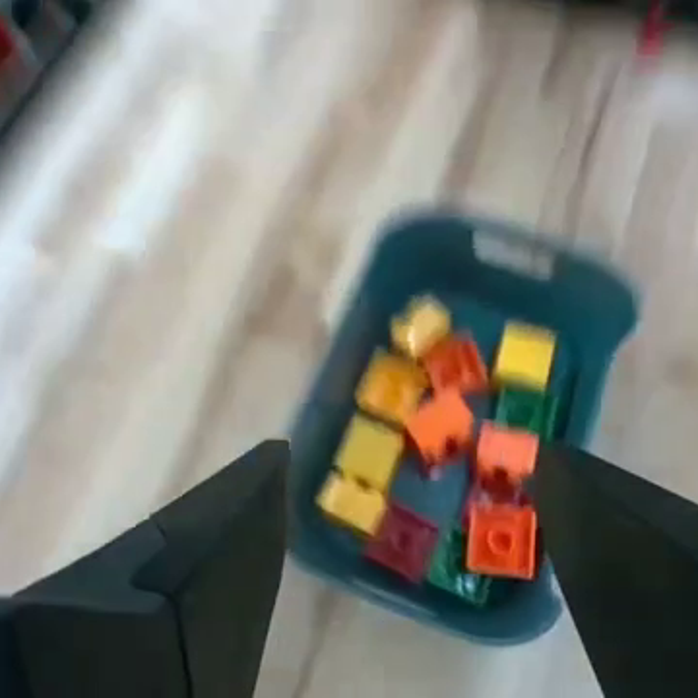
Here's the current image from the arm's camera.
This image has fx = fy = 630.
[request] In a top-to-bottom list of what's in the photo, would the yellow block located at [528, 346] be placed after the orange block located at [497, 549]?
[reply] no
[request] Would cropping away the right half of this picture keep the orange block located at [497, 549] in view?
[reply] no
